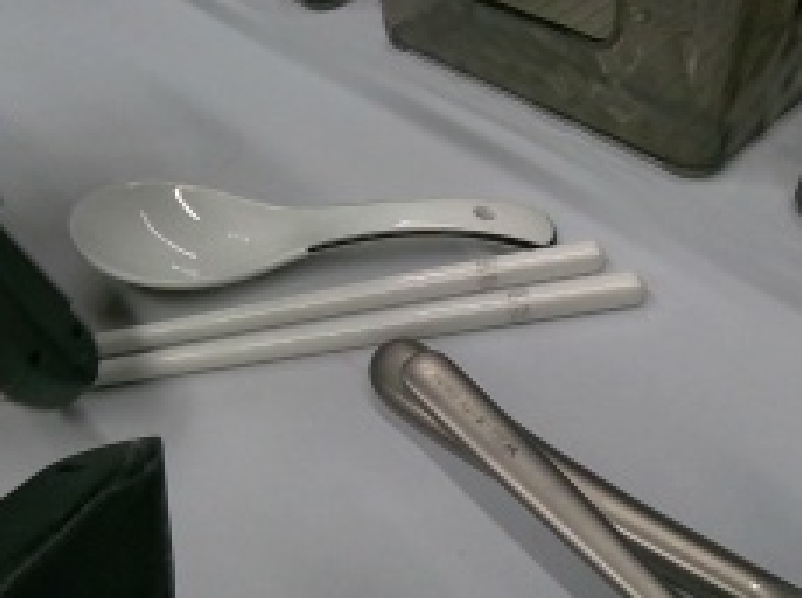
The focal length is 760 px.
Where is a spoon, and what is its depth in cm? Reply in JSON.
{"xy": [169, 236], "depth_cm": 23.1}
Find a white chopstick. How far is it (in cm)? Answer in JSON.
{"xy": [597, 292], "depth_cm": 19.8}
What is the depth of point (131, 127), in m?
0.280
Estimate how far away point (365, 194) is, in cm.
24.0
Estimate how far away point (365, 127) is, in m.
0.262
